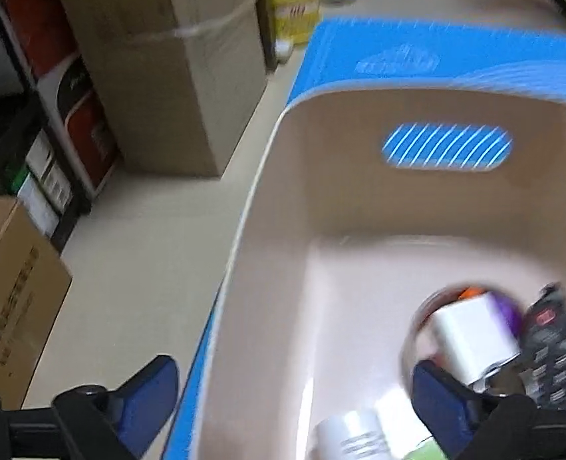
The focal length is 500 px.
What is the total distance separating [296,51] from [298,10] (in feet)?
0.432

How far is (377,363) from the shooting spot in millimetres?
291

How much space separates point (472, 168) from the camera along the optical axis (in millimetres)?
312

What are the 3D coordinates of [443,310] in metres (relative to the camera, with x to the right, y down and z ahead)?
(0.088, 0.044, 0.259)

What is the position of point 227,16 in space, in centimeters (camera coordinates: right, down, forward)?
(-12.2, -45.9, 99.8)

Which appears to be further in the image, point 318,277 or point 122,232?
point 122,232

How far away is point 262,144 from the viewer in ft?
3.873

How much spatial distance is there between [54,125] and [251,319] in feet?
2.994

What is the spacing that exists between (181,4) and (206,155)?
13.88 inches

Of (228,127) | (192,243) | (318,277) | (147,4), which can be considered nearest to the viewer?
(318,277)

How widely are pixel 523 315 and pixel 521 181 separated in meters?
0.093

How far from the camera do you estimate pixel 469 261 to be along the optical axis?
0.331 metres

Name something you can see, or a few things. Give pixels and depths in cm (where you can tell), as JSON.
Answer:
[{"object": "white jar", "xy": [358, 453], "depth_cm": 22.0}, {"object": "black remote", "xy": [561, 353], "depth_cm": 24.2}, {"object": "beige bin", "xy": [351, 186], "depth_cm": 33.1}, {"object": "tape roll", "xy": [421, 319]}, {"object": "white charger", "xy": [474, 333], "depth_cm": 24.7}]

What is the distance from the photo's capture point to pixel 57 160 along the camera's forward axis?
1.001 m

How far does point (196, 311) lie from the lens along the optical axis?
2.919 feet

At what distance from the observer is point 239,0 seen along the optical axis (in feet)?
3.433

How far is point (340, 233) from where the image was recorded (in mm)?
352
